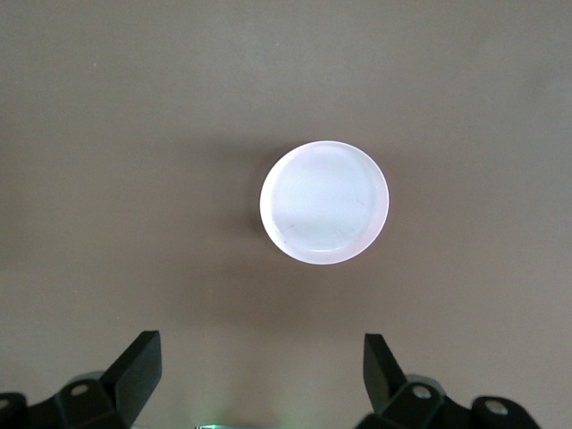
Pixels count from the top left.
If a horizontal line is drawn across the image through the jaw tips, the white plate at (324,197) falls above it.
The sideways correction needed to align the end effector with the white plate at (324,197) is 2.7 inches right.
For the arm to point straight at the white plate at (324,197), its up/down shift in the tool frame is 1.8 inches up.
